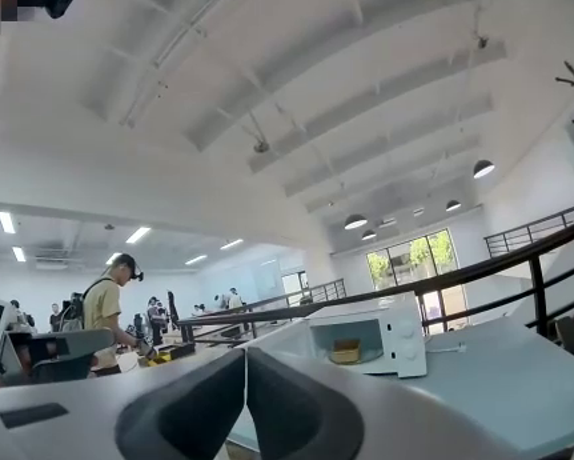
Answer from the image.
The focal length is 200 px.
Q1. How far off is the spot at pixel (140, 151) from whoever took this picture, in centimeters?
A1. It's about 215.7 centimeters away.

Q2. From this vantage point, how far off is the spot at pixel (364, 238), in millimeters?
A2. About 6098 millimeters.

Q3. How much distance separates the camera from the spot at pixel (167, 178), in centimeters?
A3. 243.8 centimeters, roughly.

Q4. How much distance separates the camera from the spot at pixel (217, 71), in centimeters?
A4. Estimated at 211.3 centimeters.

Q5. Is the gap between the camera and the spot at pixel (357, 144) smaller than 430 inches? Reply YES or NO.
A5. YES.

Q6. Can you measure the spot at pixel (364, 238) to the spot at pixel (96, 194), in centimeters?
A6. I'd say 631.6 centimeters.

